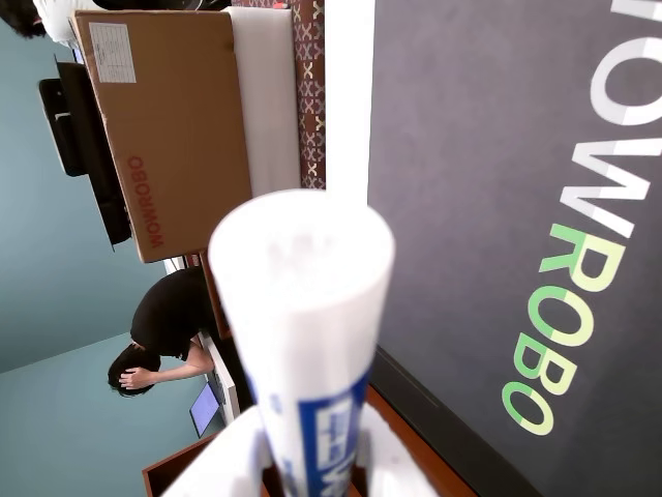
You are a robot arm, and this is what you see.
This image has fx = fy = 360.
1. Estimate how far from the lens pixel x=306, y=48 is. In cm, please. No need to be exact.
71
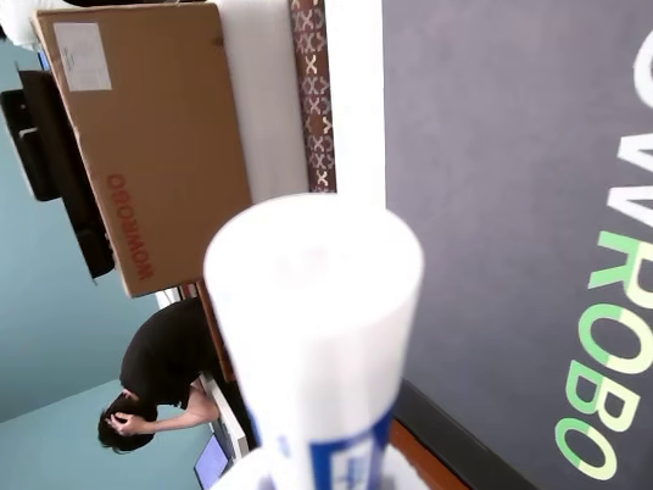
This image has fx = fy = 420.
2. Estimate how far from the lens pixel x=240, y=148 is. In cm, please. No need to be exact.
84
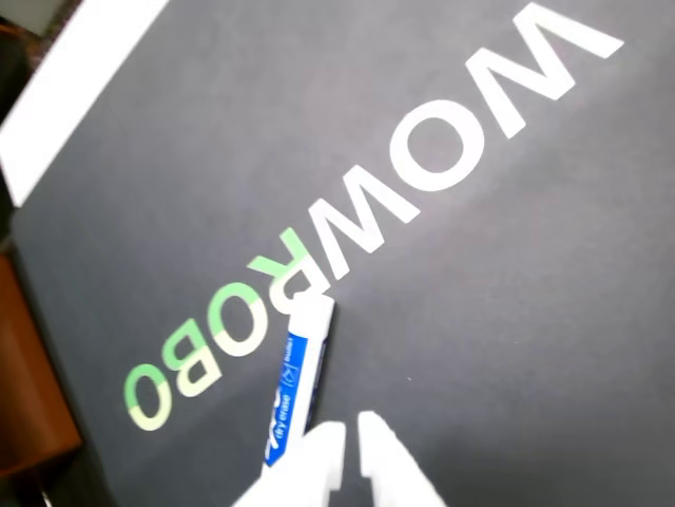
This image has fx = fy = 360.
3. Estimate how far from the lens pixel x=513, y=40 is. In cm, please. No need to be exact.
15
